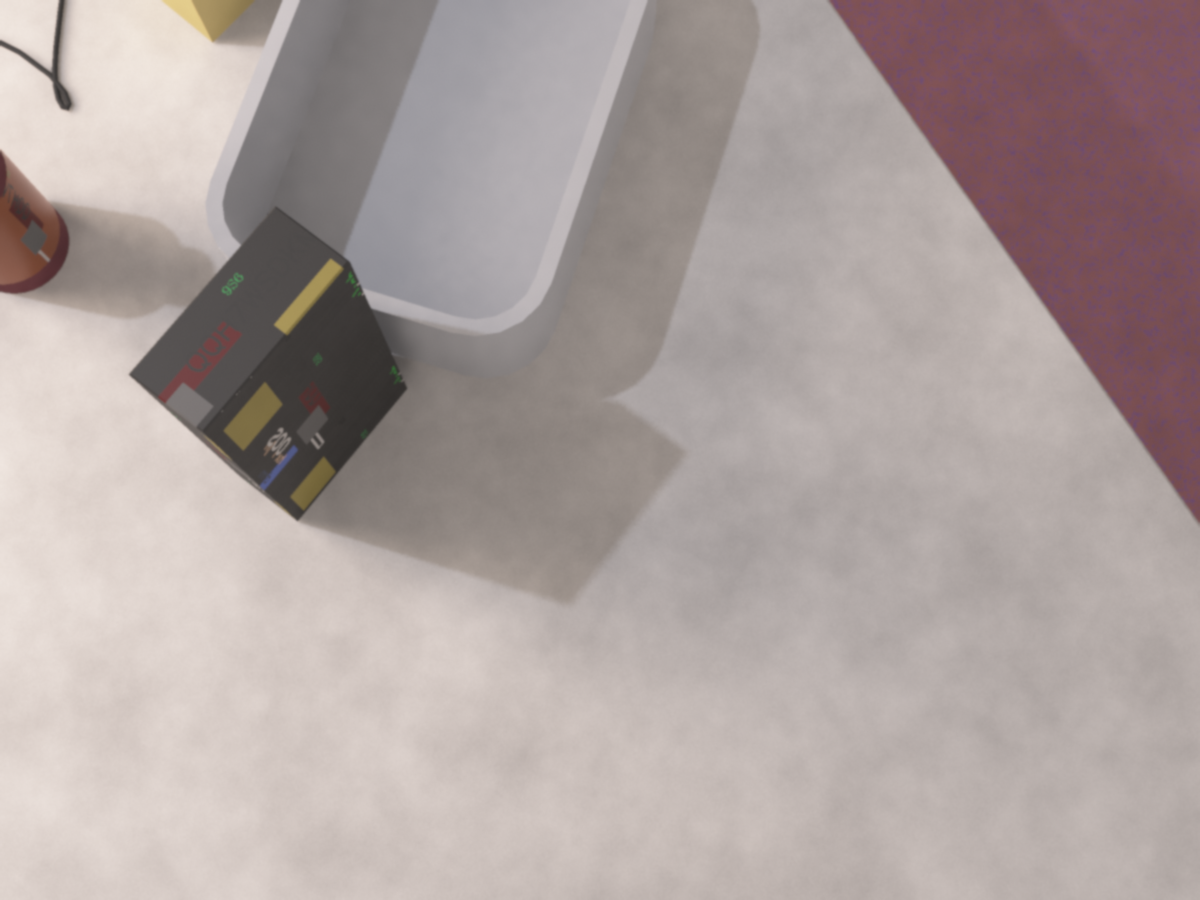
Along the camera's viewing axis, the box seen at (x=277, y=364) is 585 mm out.
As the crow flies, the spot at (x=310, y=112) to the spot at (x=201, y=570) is 247 mm.
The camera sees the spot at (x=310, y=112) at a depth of 792 mm.
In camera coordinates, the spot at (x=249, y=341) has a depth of 572 mm.
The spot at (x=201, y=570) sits 739 mm from the camera.
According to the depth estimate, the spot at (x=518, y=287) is 770 mm from the camera.
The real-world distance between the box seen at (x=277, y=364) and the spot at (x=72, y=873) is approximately 290 mm.
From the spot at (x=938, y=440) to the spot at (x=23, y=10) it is 537 mm.
